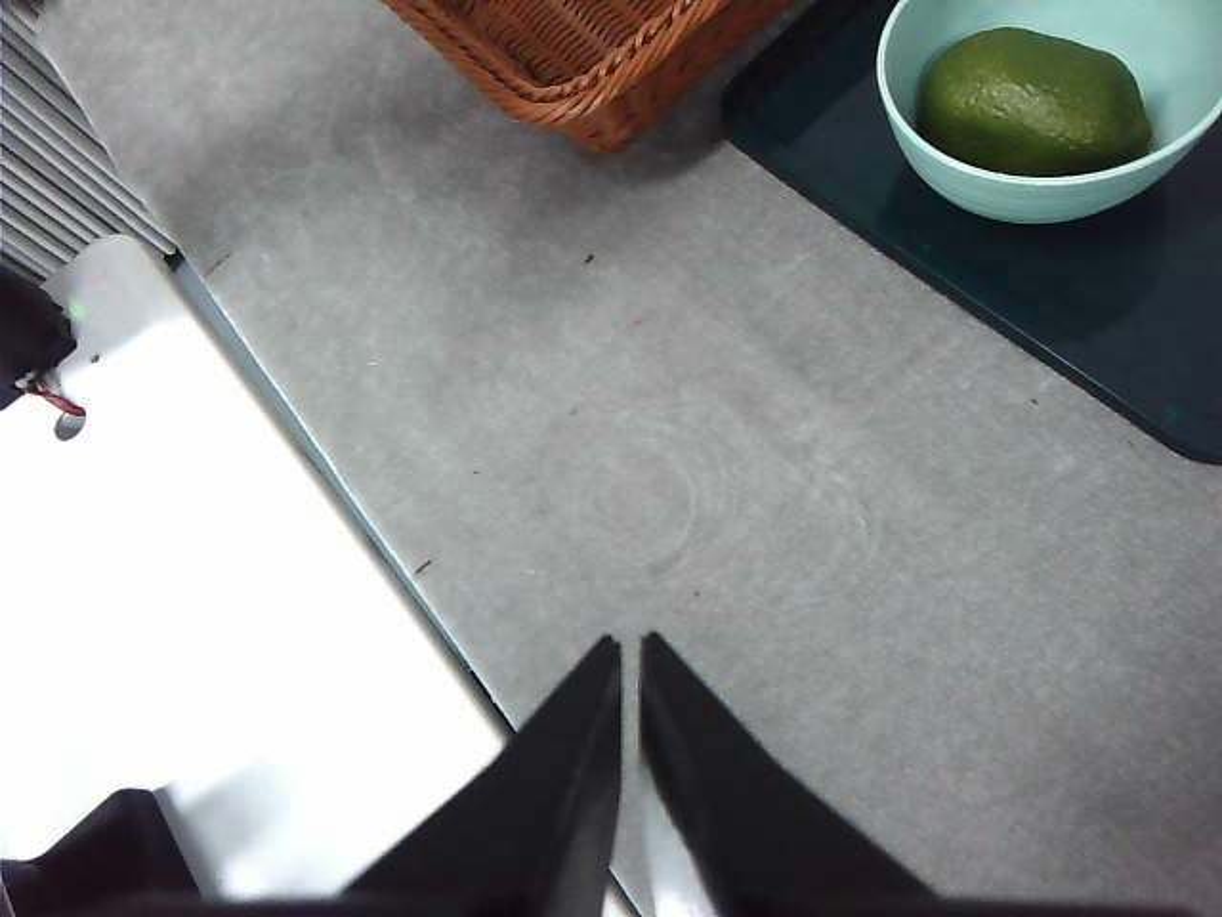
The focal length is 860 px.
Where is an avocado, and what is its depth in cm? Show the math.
Location: (1016, 104)
Endpoints: (922, 82), (1150, 128)
Apparent size = sqrt((1150 - 922)^2 + (128 - 82)^2) = 233 px
Real size ≈ 8.1 cm
Distance = focal length * real size / apparent size = 860 * 8.1 / 233 = 29.9 cm
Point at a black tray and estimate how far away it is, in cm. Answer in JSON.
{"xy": [1110, 295], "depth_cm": 32.2}
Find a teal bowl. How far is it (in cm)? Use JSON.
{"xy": [1169, 39], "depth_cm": 31.8}
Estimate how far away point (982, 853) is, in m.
0.27
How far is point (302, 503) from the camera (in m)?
0.39
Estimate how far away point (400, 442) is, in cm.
38.9
